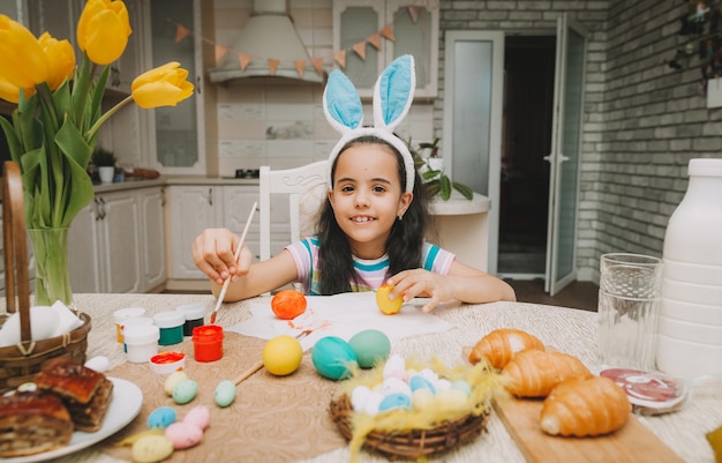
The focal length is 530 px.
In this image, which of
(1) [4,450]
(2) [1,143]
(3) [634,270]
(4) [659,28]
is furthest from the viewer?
(4) [659,28]

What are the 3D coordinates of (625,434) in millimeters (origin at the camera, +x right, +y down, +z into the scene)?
(277, 212, 549)

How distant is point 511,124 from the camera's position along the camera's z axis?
26.8 feet

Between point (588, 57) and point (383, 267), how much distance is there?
3992mm

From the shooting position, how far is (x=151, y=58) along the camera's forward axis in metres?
4.25

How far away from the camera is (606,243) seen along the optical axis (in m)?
4.48

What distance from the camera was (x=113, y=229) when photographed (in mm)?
3371

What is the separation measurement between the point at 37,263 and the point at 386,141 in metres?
0.79

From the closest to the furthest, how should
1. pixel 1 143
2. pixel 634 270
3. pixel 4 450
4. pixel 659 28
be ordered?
pixel 4 450 → pixel 634 270 → pixel 1 143 → pixel 659 28

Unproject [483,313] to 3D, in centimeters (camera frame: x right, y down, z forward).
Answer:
(24, 16, 103)

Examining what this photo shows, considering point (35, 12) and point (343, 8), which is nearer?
point (35, 12)

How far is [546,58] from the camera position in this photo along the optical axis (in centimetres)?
778

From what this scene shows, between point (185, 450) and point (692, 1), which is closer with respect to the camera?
point (185, 450)

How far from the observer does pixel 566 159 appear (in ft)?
13.6

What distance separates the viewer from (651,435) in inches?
21.5

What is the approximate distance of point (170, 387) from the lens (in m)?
0.65

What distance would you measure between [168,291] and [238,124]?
5.06 feet

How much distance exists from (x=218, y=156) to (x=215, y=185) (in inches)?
25.4

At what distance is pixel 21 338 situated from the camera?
599mm

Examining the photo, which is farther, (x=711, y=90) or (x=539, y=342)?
(x=711, y=90)

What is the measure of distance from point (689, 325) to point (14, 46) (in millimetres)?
926

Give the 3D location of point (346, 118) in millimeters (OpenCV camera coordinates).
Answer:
(-34, -265, 1234)

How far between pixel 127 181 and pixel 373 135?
2.80m
